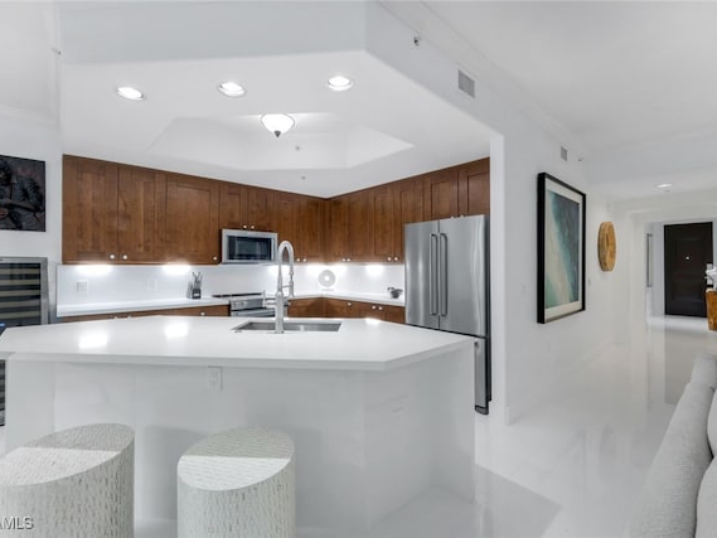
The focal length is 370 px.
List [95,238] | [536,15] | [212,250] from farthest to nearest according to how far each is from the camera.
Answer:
[212,250] > [95,238] > [536,15]

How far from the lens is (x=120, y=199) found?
12.4 feet

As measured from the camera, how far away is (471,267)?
3309 mm

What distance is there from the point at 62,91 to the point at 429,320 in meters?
3.30

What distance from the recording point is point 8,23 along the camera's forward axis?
211cm

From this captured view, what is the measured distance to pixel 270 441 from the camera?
1.58 meters

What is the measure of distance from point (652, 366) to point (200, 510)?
5.42 metres

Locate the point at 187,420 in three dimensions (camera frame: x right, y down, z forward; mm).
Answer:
(-861, 758, 1842)

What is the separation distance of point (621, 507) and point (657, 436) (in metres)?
1.13

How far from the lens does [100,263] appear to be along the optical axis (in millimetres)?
3713

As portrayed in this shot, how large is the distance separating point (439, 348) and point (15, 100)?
392 cm

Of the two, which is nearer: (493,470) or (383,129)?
(493,470)

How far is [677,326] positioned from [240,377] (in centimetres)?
904

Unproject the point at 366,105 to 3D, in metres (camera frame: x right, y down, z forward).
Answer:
(0.05, -1.07, 2.43)

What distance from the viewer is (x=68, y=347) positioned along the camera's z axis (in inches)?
68.5

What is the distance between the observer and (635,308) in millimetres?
6447

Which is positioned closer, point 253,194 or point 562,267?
point 562,267

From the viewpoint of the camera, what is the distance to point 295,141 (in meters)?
4.13

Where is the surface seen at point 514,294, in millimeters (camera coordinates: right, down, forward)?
(1314, 213, 3175)

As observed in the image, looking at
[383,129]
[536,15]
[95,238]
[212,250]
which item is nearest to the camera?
[536,15]

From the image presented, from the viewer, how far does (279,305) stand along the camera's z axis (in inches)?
90.7

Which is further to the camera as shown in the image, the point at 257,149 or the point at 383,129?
the point at 257,149

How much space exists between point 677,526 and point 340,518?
1.44m
